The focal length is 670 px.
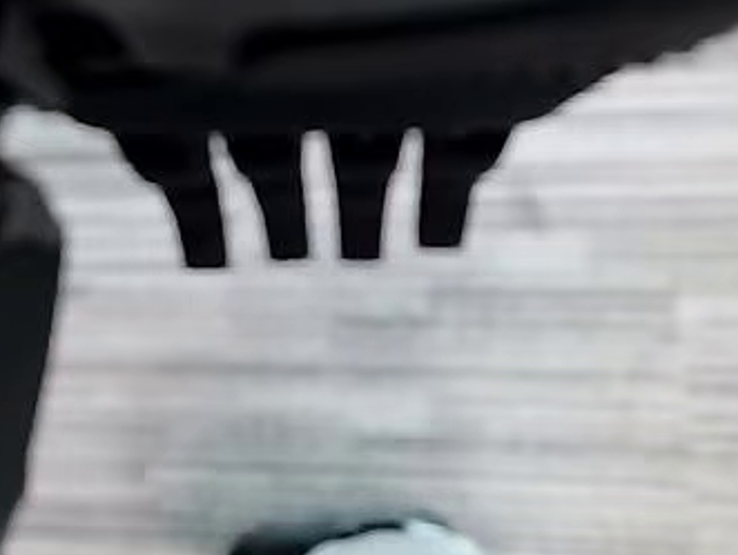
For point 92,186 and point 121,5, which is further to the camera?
point 92,186

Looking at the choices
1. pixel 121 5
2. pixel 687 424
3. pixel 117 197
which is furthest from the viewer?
pixel 117 197

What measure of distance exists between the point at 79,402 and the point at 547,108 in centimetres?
60.8

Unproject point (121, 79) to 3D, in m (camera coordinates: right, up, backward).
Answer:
(-0.023, 0.018, -0.060)

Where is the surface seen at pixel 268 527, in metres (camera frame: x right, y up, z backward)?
(-0.082, -0.202, -0.546)

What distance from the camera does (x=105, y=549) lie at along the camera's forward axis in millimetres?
562

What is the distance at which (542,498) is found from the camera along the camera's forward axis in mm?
522

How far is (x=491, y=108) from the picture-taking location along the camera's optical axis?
0.066m

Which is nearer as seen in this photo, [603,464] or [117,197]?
[603,464]

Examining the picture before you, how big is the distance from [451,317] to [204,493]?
0.837ft

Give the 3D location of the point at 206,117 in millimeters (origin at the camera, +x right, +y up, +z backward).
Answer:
(-16, 16, -66)

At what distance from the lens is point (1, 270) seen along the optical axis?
81mm

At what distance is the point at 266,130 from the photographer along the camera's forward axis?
6.9cm

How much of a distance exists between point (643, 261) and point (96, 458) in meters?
0.492

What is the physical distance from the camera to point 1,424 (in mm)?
94

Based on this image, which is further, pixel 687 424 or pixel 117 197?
pixel 117 197

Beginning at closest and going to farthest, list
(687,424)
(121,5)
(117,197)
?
(121,5)
(687,424)
(117,197)

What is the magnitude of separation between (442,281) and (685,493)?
0.244 m

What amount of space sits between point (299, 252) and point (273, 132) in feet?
0.248

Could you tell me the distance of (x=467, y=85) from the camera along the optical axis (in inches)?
2.45

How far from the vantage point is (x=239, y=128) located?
0.069 metres

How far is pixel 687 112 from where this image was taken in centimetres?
56.7

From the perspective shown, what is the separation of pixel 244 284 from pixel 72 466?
0.714ft
